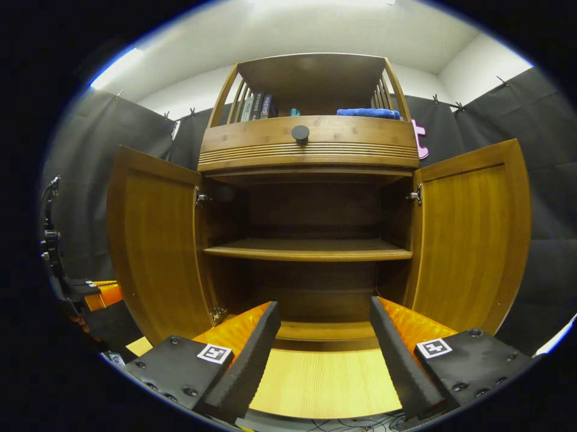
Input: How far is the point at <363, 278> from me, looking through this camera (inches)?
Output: About 31.0 in.
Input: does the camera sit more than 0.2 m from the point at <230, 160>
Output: Yes.
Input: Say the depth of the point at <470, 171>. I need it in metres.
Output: About 0.203 m.
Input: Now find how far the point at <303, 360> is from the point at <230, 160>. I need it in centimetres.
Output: About 69.3 cm.
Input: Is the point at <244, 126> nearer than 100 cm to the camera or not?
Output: Yes.
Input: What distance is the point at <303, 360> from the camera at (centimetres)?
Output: About 44.3 cm.
